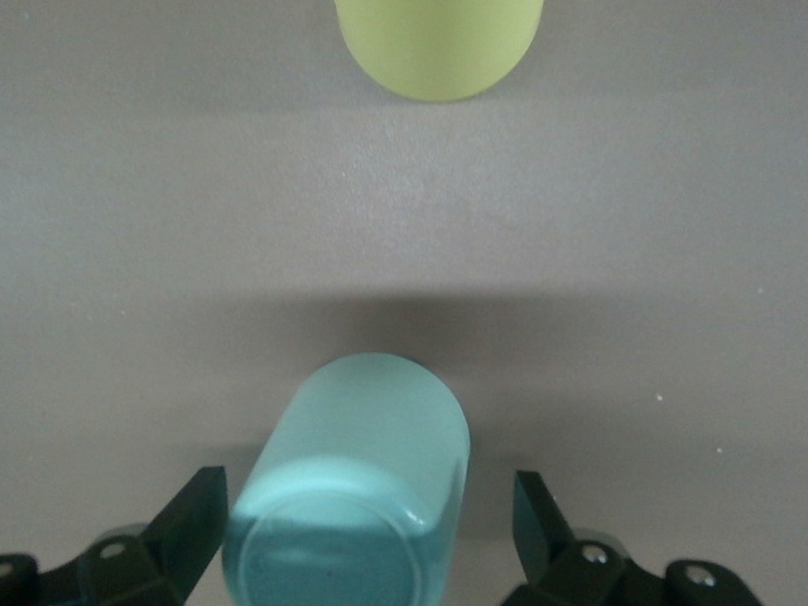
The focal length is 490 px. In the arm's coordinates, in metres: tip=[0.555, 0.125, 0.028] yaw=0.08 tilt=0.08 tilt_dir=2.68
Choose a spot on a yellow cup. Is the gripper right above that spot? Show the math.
Yellow cup: at (427, 49)
Spot straight below the gripper: (375, 482)
Error right in the image ≈ 0.020 m
Error up in the image ≈ 0.139 m
Image right, in the arm's axes = (cos(yaw), sin(yaw)) = (cos(0.08), sin(0.08)) = (0.997, 0.080)
Image up, in the arm's axes = (-sin(yaw), cos(yaw)) = (-0.080, 0.997)
Move = error right · image right + error up · image up = 0.020 · (0.997, 0.080) + 0.139 · (-0.080, 0.997) = (0.009, 0.140) m
Target = tip + move = (0.555, 0.125) + (0.009, 0.140) = (0.564, 0.265) m
Length of the move = √(0.009² + 0.140²) = 0.140 m
Lined up (within 0.02 m)? 0.140 ≥ 0.02, so no
